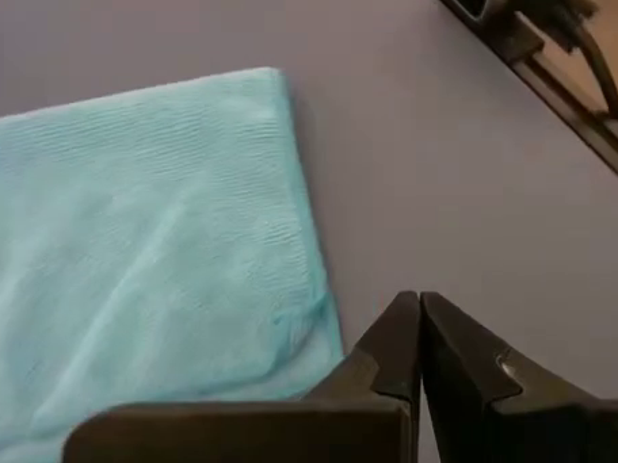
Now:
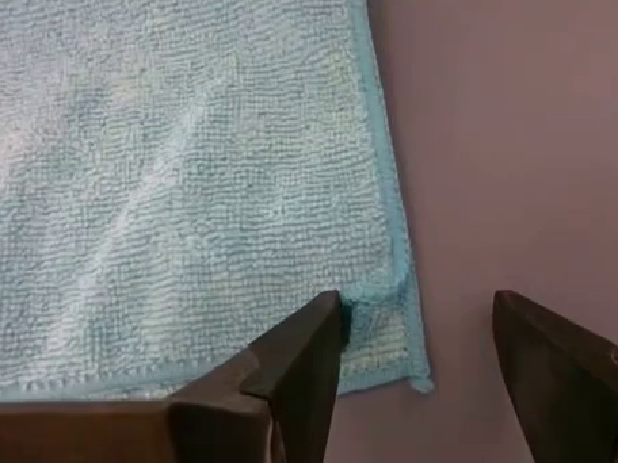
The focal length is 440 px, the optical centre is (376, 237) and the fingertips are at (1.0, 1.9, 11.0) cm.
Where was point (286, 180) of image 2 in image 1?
[241, 251]
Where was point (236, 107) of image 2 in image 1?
[205, 205]
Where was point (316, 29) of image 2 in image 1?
[260, 152]
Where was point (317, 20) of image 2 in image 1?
[261, 147]
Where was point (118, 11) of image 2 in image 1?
[119, 145]
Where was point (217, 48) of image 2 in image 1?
[191, 166]
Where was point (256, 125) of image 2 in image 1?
[219, 216]
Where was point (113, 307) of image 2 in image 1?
[110, 352]
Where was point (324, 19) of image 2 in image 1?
[265, 146]
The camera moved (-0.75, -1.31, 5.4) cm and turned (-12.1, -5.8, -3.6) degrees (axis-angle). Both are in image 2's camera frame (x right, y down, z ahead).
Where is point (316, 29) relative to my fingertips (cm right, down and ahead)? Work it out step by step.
Same point in image 1: (260, 152)
Lens distortion: small, but the parallax is too slight for a reliable depth
Depth by eye ≈ 13.6 cm
Right of the camera = (x - centre x) · depth / focal length = (316 - 376) · 13.6 / 440 = -1.9 cm
Down from the camera = (y - centre y) · depth / focal length = (29 - 237) · 13.6 / 440 = -6.4 cm
From the fingertips = (right, down, depth) - fingertips = (-1.9, -6.4, 13.6) - (1.0, 1.9, 11.0) = (-2.9, -8.3, 2.6) cm
Is that point where the fingertips would close? no
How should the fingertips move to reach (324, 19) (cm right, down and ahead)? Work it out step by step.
Same point in image 1: (265, 146)
Lens distortion: small, but the parallax is too slight for a reliable depth
Depth by eye ≈ 13.6 cm
Right of the camera = (x - centre x) · depth / focal length = (324 - 376) · 13.6 / 440 = -1.6 cm
Down from the camera = (y - centre y) · depth / focal length = (19 - 237) · 13.6 / 440 = -6.7 cm
From the fingertips = (right, down, depth) - fingertips = (-1.6, -6.7, 13.6) - (1.0, 1.9, 11.0) = (-2.6, -8.6, 2.6) cm
Is that point where the fingertips would close? no
